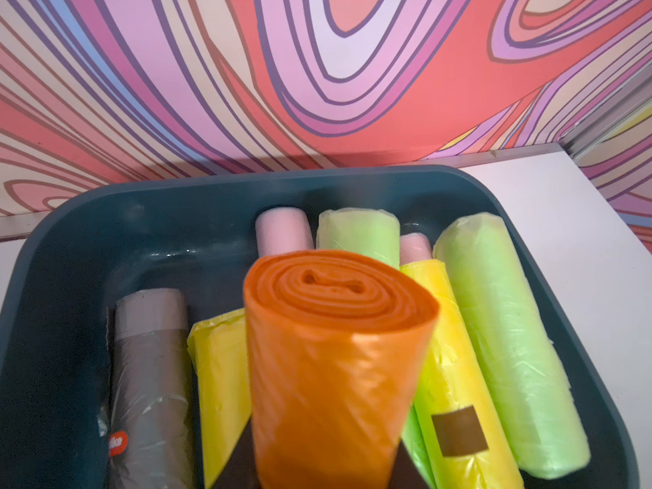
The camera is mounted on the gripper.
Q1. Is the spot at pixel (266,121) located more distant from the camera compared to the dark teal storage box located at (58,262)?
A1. yes

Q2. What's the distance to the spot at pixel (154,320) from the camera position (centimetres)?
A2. 17.7 centimetres

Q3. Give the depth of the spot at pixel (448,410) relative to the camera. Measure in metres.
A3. 0.158 metres

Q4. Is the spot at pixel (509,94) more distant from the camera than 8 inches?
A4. yes

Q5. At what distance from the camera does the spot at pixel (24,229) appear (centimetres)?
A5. 23.4 centimetres

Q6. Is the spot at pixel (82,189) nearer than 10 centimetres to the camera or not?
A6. no

